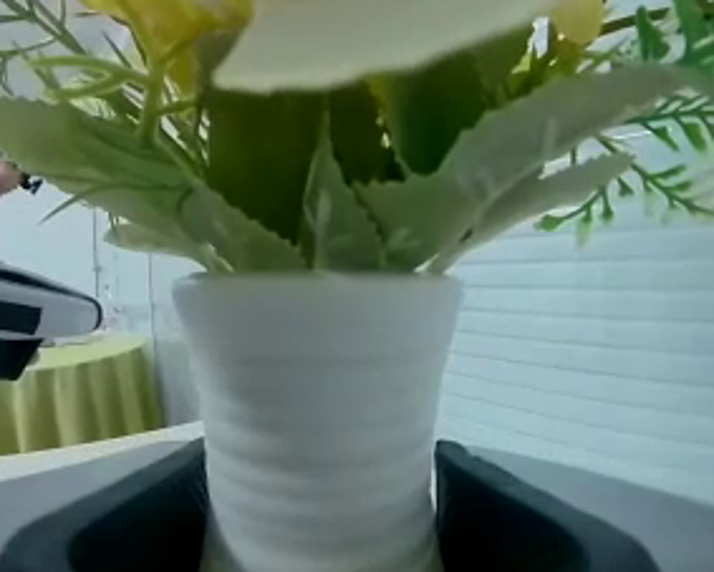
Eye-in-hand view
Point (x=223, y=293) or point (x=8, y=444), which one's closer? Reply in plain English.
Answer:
Point (x=223, y=293) is nearer the lens.
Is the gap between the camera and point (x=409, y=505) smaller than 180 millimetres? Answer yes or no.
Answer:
Yes.
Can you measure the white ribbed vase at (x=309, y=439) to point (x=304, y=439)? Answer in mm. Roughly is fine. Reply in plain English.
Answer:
roughly 1 millimetre
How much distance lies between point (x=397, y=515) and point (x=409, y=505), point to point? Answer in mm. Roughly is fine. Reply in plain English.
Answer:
Approximately 4 millimetres.
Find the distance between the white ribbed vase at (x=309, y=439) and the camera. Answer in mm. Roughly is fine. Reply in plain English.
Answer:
Close to 64 millimetres.
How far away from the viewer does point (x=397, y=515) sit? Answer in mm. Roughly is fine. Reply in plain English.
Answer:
Around 71 millimetres.
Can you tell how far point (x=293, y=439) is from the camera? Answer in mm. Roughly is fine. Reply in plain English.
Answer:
Close to 64 millimetres.
